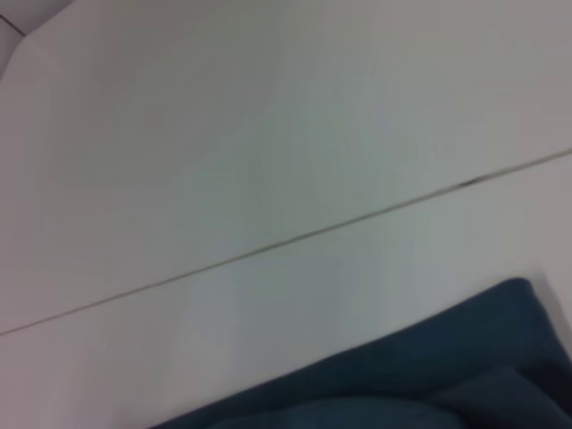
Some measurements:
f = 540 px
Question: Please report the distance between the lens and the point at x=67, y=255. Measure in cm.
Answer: 50.6

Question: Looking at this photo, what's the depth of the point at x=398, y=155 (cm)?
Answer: 34.3

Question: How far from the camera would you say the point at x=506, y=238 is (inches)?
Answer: 10.9

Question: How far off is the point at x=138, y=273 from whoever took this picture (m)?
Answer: 0.430

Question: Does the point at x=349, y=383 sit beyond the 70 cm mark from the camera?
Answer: no

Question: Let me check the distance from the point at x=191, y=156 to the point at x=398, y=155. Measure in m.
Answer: 0.202

